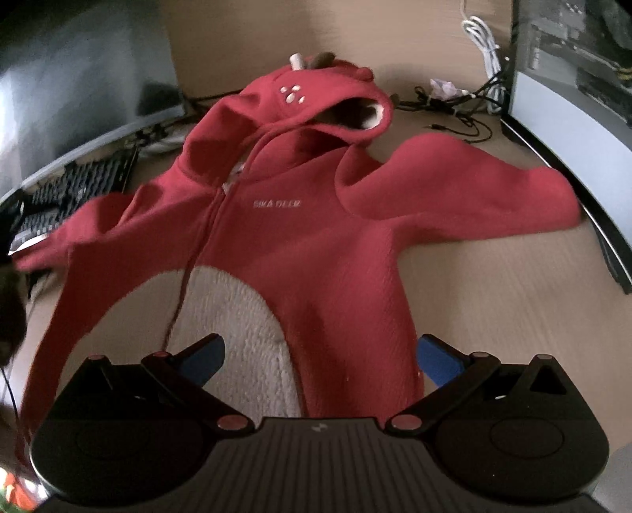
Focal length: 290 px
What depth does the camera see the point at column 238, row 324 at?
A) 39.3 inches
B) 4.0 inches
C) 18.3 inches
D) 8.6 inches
D)

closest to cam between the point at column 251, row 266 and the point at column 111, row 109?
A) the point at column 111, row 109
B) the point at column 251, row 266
B)

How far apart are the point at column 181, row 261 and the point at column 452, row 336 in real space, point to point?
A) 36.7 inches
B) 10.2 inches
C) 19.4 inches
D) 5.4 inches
B)

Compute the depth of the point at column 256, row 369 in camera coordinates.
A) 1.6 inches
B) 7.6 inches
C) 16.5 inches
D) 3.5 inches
B)

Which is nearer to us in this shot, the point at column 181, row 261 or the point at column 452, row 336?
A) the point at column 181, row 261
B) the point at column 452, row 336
B)

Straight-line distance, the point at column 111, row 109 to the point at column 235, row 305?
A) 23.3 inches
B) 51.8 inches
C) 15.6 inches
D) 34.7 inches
C)

